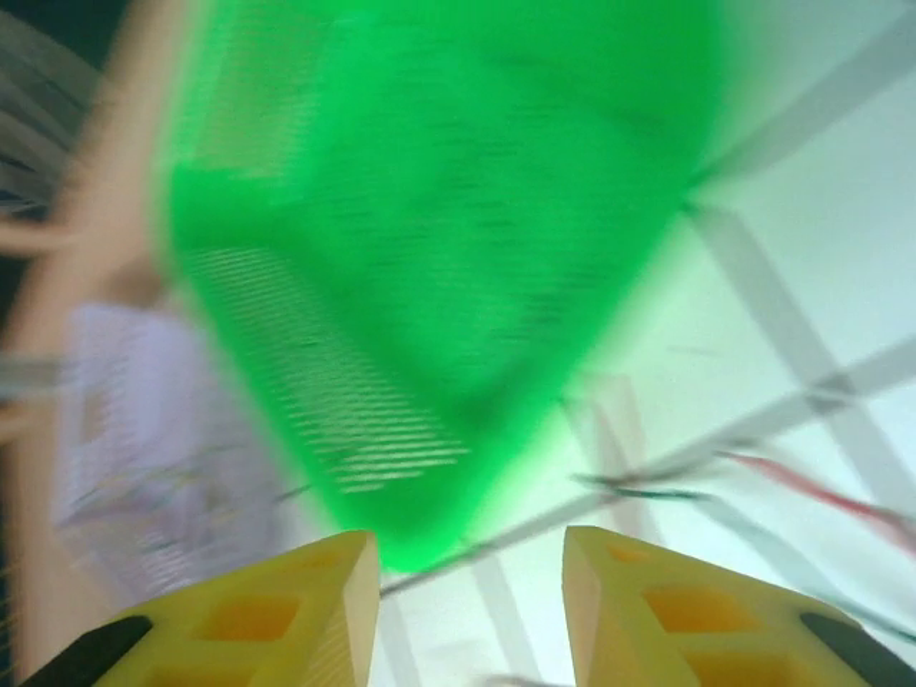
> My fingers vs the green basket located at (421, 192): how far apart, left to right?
2.7 centimetres left
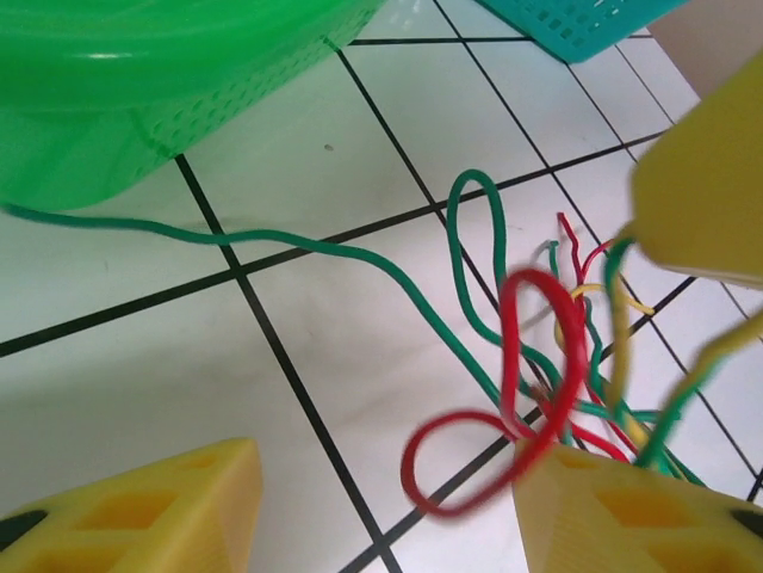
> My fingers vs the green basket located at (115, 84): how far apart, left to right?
3.9 centimetres left
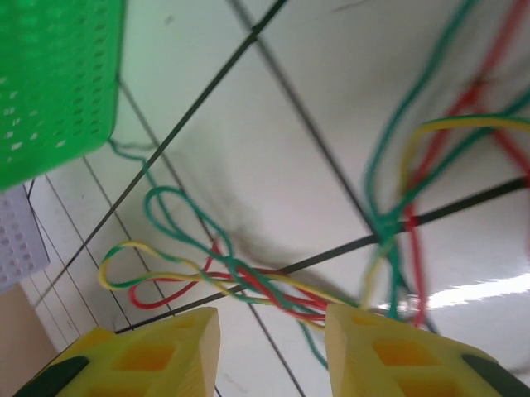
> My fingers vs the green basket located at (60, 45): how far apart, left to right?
10.0 centimetres left
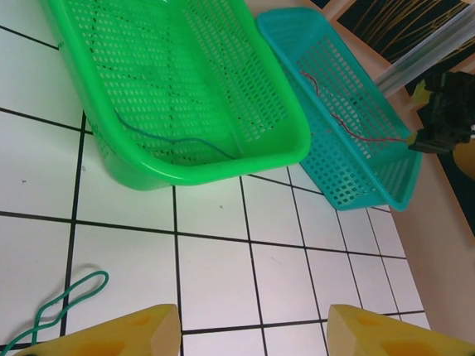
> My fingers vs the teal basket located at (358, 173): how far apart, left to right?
15.5 centimetres right
